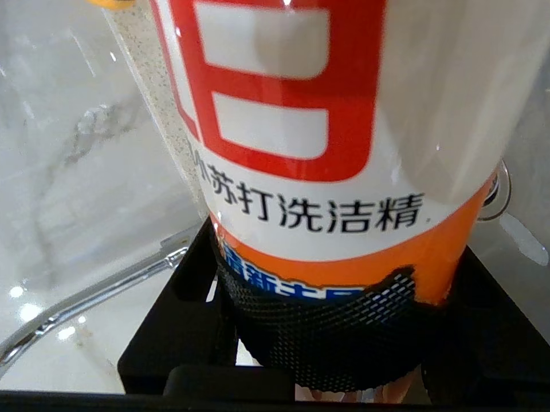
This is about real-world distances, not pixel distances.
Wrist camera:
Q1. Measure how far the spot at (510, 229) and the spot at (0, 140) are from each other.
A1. The distance from the spot at (510, 229) to the spot at (0, 140) is 0.578 m.

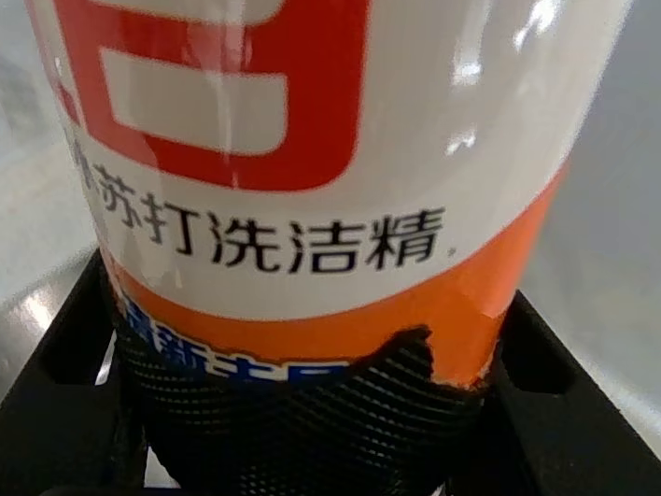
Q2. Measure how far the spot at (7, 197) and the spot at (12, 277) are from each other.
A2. The distance from the spot at (7, 197) to the spot at (12, 277) is 0.082 m.

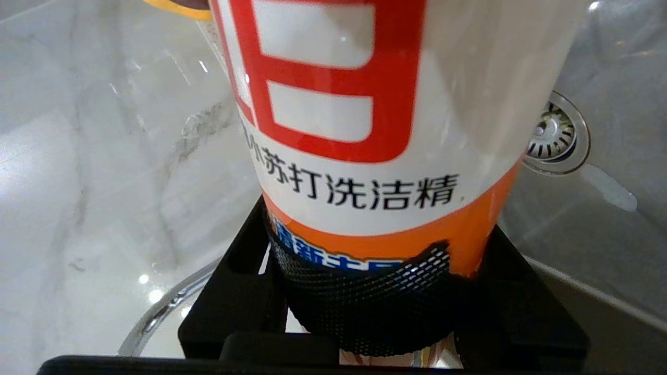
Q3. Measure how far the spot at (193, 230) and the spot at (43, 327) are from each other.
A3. The distance from the spot at (193, 230) to the spot at (43, 327) is 0.223 m.

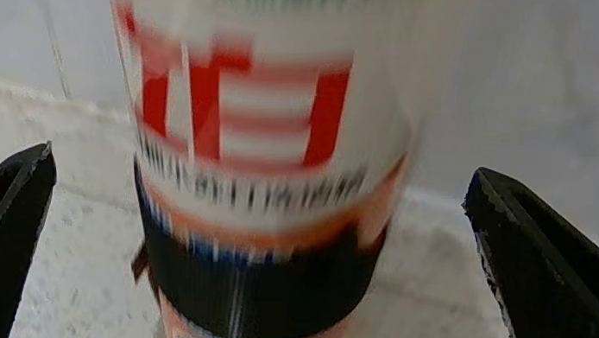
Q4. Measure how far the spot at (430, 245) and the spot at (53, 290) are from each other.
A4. The distance from the spot at (430, 245) to the spot at (53, 290) is 0.167 m.

